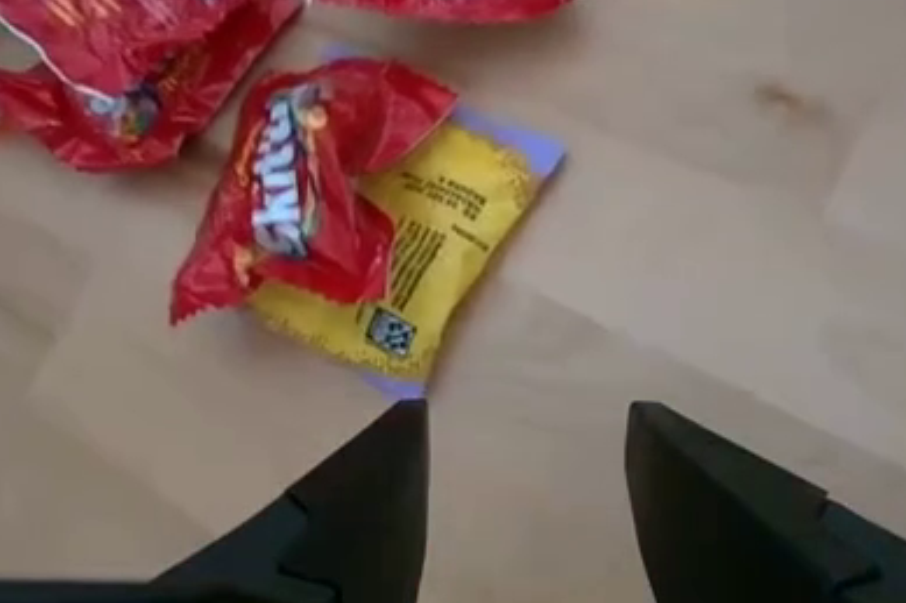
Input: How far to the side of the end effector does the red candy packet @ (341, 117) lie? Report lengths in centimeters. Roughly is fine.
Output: left by 4
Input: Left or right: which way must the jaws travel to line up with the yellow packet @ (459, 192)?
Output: left
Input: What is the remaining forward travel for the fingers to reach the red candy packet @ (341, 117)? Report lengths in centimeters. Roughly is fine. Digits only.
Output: 9
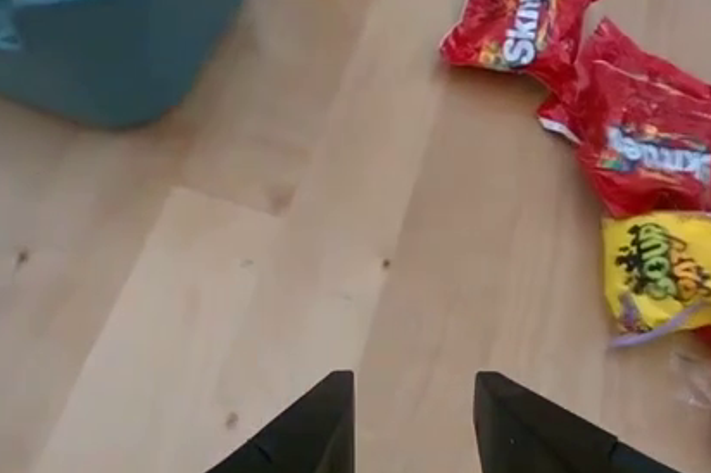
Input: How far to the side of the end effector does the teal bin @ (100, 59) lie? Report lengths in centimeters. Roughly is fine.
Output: left by 10
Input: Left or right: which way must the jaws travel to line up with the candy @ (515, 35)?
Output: right
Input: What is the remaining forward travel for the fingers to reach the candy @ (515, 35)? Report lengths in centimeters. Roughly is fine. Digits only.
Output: 19
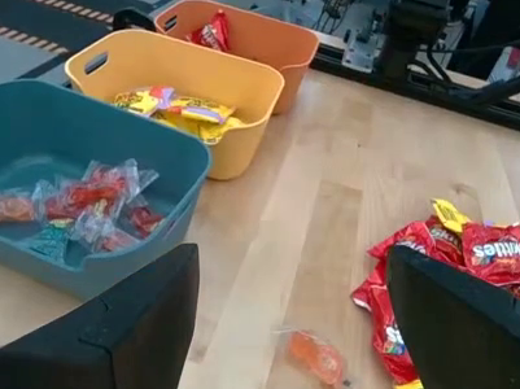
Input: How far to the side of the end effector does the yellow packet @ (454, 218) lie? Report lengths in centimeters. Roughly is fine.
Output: right by 18
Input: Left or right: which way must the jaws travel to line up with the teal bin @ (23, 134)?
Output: left
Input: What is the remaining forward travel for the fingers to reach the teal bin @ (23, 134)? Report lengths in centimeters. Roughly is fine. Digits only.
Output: 28
